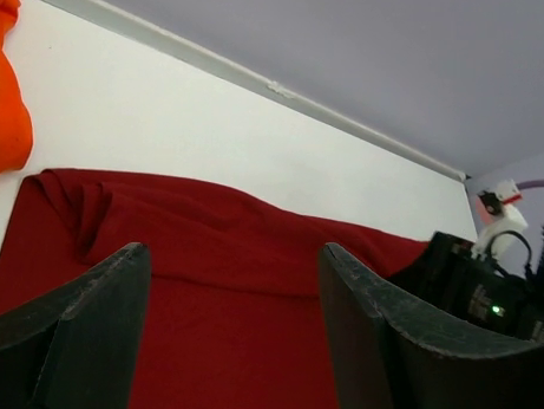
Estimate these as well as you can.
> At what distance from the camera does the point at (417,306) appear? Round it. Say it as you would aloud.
nine centimetres
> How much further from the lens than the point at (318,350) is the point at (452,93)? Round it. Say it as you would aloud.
twenty centimetres
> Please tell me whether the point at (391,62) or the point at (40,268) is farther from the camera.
the point at (391,62)
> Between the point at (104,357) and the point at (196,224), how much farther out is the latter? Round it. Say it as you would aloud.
thirty-three centimetres
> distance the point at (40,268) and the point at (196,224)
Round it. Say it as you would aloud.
fourteen centimetres
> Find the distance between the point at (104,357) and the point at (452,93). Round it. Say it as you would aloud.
seventy-one centimetres
